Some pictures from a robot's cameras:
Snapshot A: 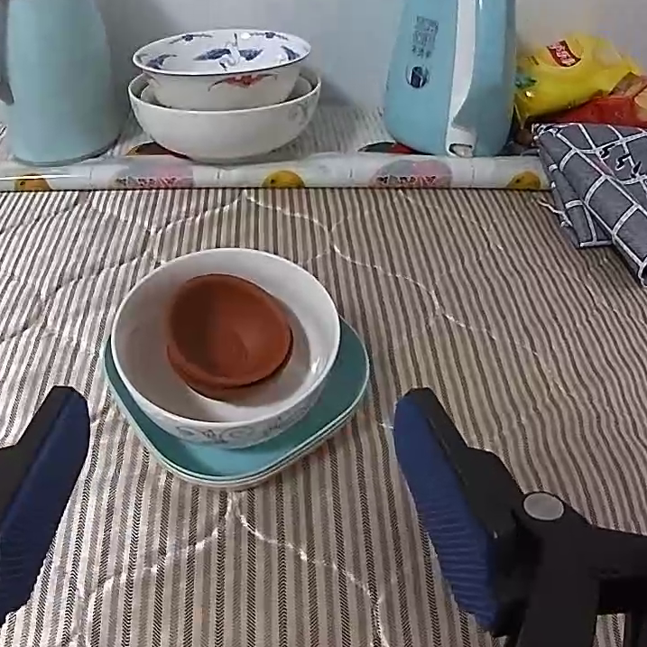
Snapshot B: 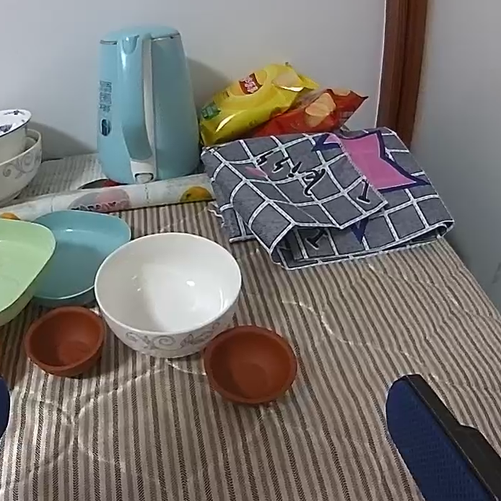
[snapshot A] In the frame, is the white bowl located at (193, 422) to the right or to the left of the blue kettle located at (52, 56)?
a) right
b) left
a
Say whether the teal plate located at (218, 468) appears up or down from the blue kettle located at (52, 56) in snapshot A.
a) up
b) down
b
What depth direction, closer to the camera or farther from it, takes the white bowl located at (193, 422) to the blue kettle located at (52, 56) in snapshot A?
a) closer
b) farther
b
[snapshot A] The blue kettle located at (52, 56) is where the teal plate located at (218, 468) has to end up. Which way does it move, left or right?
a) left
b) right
a
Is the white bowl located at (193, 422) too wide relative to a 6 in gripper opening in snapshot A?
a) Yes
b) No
b
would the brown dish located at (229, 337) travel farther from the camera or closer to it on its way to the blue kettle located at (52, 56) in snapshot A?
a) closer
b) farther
b
